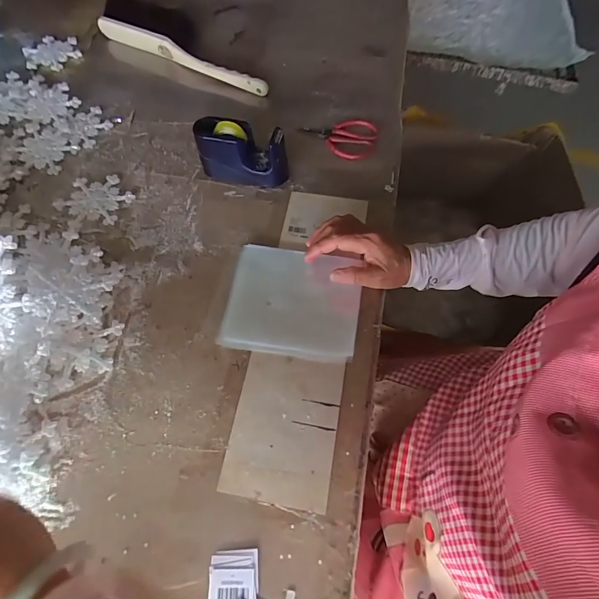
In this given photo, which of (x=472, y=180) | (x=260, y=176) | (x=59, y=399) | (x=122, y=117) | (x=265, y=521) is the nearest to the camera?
(x=265, y=521)

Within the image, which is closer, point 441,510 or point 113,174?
point 441,510

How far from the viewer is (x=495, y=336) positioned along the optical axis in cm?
100.7

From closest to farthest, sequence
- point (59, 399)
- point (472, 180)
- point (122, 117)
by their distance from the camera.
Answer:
1. point (59, 399)
2. point (122, 117)
3. point (472, 180)

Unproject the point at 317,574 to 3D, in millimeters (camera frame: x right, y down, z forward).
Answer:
(18, 264, 349)

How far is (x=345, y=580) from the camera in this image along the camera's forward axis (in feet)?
1.138

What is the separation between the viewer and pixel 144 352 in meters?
0.447

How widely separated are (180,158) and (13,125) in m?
0.308

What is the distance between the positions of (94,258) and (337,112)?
0.491 m

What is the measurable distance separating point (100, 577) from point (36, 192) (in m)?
0.546

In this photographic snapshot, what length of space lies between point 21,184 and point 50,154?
0.220ft

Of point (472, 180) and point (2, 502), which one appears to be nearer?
point (2, 502)

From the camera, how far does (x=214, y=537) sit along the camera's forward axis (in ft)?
1.192

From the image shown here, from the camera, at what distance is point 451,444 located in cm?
38.5

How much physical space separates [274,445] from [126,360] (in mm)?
207

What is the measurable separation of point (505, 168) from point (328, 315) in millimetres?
1072

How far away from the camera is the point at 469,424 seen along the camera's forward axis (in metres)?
0.375

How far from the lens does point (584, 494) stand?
0.633 feet

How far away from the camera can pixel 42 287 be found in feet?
1.426

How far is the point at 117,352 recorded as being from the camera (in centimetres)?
44.8

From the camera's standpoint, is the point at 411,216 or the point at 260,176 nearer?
the point at 260,176

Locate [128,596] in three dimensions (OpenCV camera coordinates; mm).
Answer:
(-162, 281, 343)

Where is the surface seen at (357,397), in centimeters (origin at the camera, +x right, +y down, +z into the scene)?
(6.7, 11.4, 42.0)
